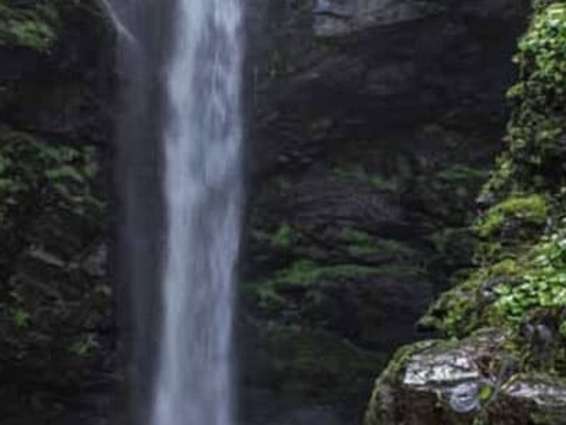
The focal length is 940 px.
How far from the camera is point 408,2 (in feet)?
56.0

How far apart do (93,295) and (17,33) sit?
4661mm

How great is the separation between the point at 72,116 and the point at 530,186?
9645 millimetres

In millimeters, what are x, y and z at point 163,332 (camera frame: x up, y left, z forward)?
(-2210, 2187, 17399)

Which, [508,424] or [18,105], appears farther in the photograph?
[18,105]

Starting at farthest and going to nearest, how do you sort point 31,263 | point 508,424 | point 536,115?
point 31,263, point 536,115, point 508,424

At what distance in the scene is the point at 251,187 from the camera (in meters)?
18.1

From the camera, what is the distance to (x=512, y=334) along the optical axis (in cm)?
688

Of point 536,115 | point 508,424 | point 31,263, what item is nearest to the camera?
point 508,424

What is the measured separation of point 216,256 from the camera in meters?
17.8

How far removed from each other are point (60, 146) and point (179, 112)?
235cm

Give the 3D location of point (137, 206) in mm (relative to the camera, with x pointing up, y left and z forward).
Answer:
(105, 2702, 17571)

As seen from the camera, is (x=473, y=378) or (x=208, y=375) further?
(x=208, y=375)

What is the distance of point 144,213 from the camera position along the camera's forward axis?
1762 cm

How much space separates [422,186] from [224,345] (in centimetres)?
477

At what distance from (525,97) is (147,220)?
9152 mm

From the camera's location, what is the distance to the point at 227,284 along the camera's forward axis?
58.4 feet

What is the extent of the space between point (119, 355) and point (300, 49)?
6.51 m

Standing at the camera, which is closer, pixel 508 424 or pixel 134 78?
pixel 508 424

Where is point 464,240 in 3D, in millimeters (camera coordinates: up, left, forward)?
(-511, -3357, 17419)

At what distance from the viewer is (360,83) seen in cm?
1751

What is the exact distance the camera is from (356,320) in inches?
696

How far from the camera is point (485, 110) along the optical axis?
1775 cm
